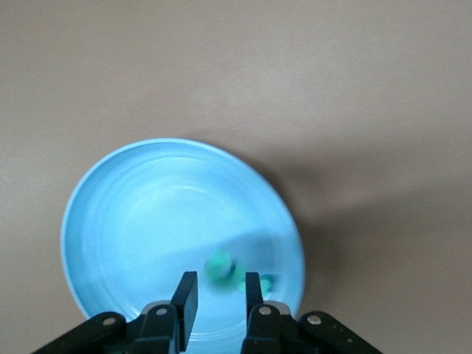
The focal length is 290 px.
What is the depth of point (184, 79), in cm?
22.2
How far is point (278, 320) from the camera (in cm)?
11.2
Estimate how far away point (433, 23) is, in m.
0.188
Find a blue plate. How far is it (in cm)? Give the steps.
Pixel: (166, 206)
Edge pixels: (69, 203), (302, 286)
Apparent size = √((302 - 69)² + (286 - 203)²) = 247 px
Actual size ≈ 19.5 cm
Distance from the camera = focal length · actual size / apparent size = 290 · 19.5 / 247 = 22.9 cm
